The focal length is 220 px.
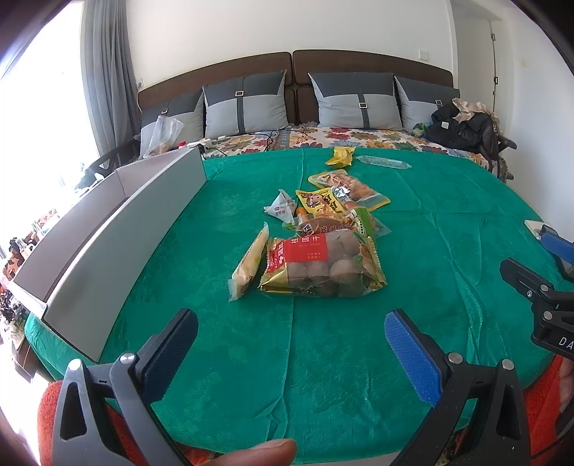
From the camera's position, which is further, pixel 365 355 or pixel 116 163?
pixel 116 163

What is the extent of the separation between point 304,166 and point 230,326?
42.8cm

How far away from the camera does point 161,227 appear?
347mm

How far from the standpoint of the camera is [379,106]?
1103 mm

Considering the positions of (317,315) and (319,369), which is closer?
(319,369)

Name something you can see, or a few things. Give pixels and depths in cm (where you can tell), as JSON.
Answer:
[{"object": "white triangular packet", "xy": [282, 208], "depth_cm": 33.6}, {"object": "crumpled yellow wrapper", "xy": [341, 156], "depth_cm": 51.5}, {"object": "clear tube packet", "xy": [384, 161]}, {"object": "green cloth", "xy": [323, 358], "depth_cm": 17.9}, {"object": "grey open box", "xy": [118, 229], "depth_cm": 24.1}, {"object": "yellow pouch", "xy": [321, 203], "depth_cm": 35.4}]

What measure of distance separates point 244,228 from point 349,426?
0.301 metres

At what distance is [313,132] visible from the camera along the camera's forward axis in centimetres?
110.6

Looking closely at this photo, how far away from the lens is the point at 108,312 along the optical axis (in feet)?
0.686

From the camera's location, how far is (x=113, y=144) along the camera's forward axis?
48.40 inches

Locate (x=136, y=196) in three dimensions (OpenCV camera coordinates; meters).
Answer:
(-0.238, -0.077, 0.277)

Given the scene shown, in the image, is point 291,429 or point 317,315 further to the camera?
point 317,315

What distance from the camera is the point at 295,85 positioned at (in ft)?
3.973

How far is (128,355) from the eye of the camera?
60 millimetres

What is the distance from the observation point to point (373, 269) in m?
0.212

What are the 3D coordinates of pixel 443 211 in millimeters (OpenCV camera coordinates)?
(286, -64, 336)

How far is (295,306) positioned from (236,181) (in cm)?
36.2

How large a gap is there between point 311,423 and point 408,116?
162.4 centimetres
